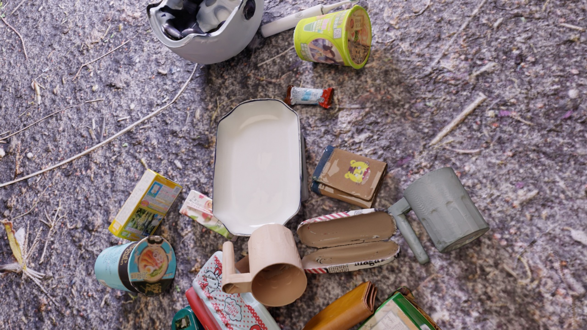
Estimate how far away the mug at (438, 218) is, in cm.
63.3
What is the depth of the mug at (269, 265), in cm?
65.3
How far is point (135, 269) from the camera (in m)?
0.741
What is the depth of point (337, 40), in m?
0.745
